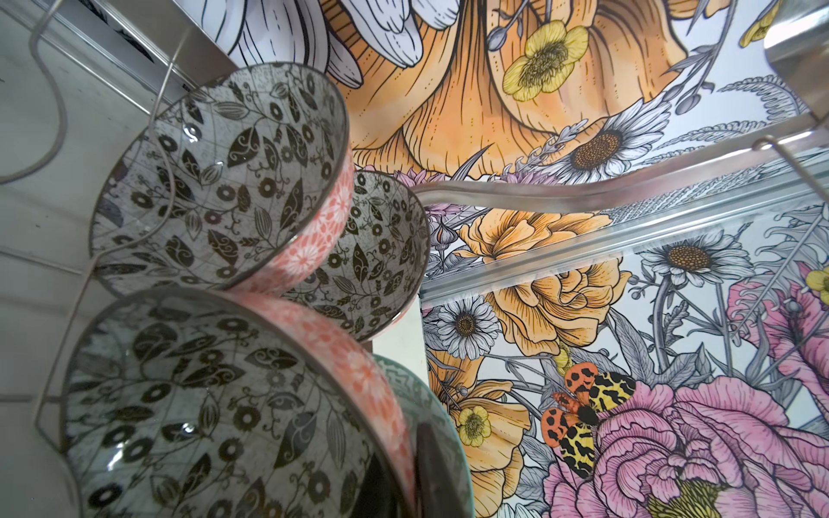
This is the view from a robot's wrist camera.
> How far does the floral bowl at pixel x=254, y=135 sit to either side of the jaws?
8.3 cm left
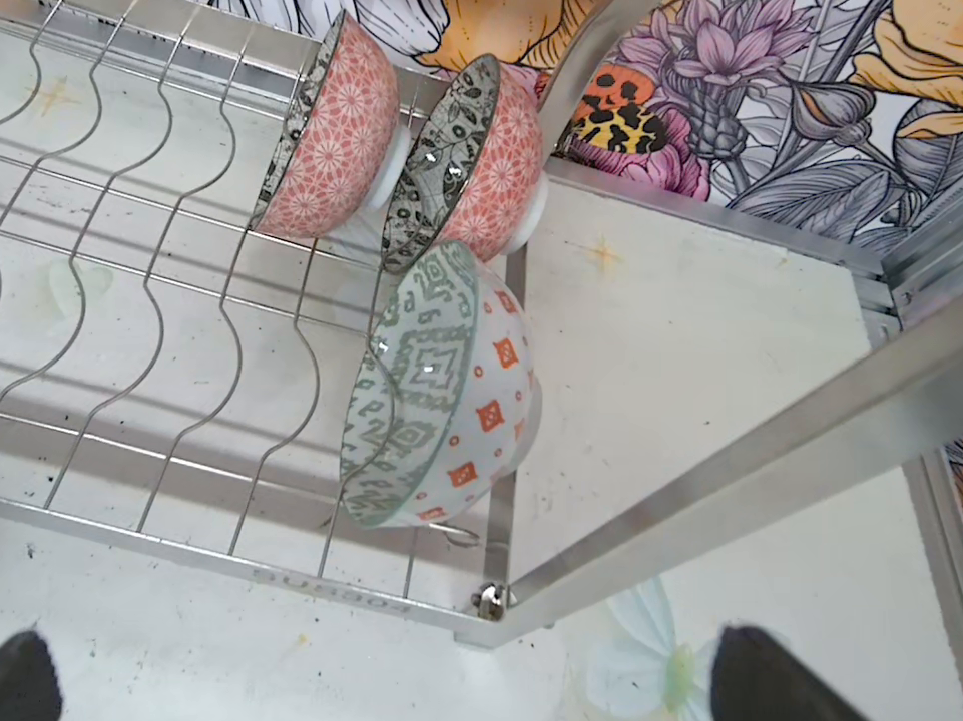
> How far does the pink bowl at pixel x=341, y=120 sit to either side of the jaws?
1.7 cm left
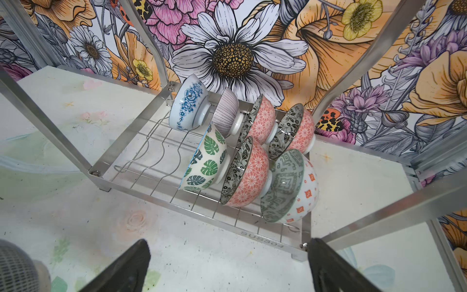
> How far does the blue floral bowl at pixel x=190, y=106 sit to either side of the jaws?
7.0 cm left
